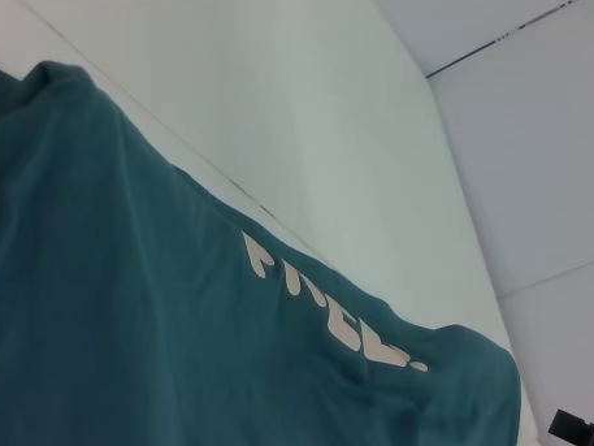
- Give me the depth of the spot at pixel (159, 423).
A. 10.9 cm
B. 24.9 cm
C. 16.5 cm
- B
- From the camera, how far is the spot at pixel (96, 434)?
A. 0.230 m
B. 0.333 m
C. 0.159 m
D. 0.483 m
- A
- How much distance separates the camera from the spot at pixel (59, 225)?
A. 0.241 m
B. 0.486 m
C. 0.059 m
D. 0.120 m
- A
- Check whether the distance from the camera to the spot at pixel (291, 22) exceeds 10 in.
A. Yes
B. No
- A
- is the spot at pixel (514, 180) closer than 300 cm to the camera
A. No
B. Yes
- B
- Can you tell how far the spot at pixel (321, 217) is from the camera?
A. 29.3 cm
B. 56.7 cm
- B
